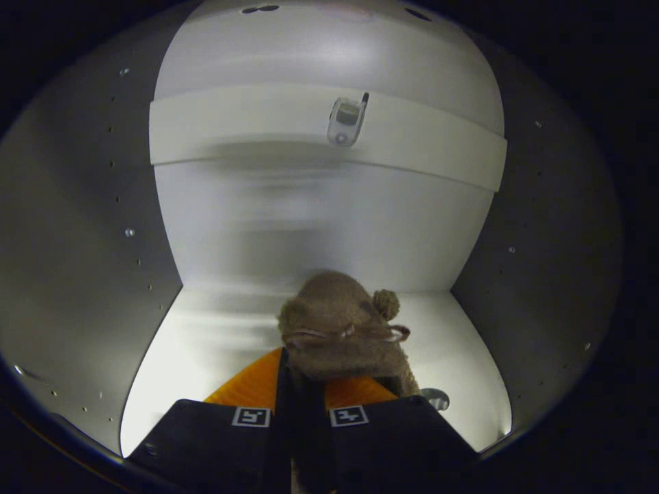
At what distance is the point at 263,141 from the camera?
144mm

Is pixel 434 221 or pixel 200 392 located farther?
pixel 434 221

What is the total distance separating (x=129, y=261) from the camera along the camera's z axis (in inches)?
4.86

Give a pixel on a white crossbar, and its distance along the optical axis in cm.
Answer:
(241,127), 13.5 cm

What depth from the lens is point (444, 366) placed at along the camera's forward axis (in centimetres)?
15.7

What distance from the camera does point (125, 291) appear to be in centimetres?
11.5

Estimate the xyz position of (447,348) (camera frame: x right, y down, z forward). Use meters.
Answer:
(0.119, 0.109, 0.177)

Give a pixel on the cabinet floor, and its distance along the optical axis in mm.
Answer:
[213, 343], 153 mm

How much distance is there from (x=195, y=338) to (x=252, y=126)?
203 mm

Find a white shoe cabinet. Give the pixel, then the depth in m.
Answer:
(337, 226), 0.195 m

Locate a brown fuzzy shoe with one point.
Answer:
[340,329]

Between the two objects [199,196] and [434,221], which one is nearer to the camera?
[199,196]

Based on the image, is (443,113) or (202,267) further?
(202,267)

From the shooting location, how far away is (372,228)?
20.0cm

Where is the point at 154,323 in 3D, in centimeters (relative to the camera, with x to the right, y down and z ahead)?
(-16.1, 8.2, 15.1)

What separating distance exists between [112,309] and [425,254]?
289 millimetres

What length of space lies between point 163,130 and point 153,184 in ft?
0.19

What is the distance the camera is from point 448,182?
179mm

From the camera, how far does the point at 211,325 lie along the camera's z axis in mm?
172

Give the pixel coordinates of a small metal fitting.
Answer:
(436, 398)

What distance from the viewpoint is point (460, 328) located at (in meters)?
0.20

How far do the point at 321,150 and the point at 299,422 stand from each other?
0.600 feet
